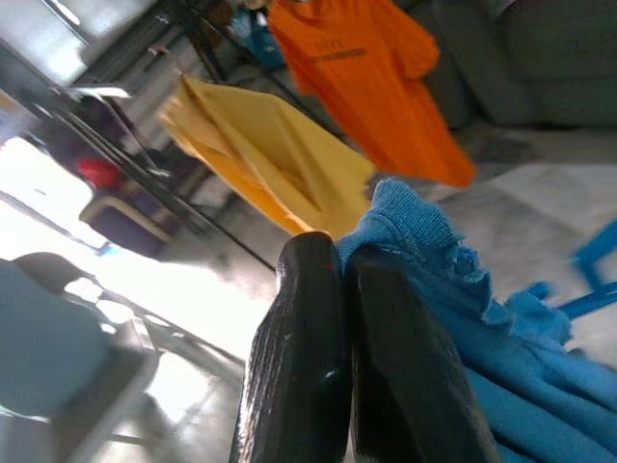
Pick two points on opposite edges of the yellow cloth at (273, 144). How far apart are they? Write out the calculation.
Physical size ≈ 22.9 cm
Endpoints: (239, 193), (298, 111)
Size in the image = √((298 − 239)² + (193 − 111)²) = 101 px
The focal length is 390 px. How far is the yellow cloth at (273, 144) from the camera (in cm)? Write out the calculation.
Distance from the camera = focal length × physical size ÷ size in the image = 390 × 22.9 ÷ 101 = 88.4 cm
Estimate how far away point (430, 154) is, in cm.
105.5
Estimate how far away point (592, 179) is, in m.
0.932
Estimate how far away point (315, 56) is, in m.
1.013
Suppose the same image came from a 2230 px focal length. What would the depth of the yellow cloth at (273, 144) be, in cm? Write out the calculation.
Distance from the camera = focal length × physical size ÷ size in the image = 2230 × 22.9 ÷ 101 = 505.6 cm
